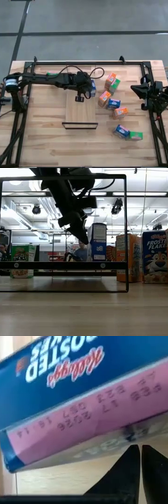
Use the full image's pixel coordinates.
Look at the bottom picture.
The distance between the lens and the surface at x=34, y=442 is 77 mm.
The surface at x=10, y=487 is at a depth of 302 mm.
Looking through the camera, the surface at x=61, y=399 is about 72 mm away.
The distance from the camera to the surface at x=58, y=476 is 210 mm.
Straight-line distance, the surface at x=58, y=476 to the surface at x=31, y=491: 38 mm.
